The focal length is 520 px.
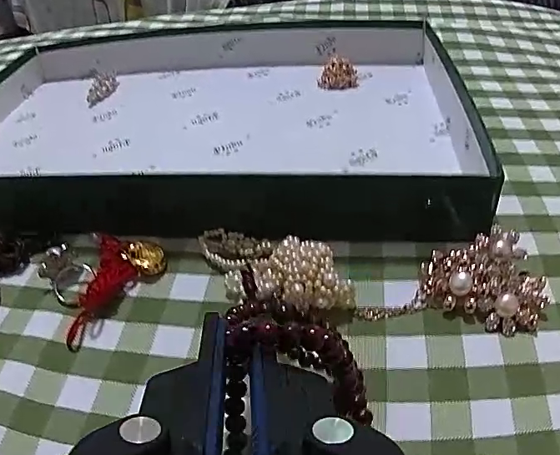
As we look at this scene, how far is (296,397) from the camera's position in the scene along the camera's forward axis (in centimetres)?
9.3

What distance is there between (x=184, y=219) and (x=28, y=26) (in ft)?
6.253

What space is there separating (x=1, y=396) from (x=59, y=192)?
0.323 feet

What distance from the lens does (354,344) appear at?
18.4 centimetres

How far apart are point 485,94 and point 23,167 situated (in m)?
0.315

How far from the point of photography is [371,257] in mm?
219

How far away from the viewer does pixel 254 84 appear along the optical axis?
1.179 feet

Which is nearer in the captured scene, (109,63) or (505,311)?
(505,311)

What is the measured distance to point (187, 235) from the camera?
0.235 meters

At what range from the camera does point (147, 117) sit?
13.11 inches

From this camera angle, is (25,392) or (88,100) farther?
(88,100)

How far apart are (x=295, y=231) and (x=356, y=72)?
19.0cm

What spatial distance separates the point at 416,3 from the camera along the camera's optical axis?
548 mm

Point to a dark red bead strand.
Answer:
[305, 341]

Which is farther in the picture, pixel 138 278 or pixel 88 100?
pixel 88 100

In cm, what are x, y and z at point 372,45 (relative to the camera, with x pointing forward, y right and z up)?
(36.8, 7.2, 13.6)

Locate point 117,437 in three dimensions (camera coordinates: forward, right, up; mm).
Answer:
(76, -26, -34)

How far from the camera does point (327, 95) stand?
339mm
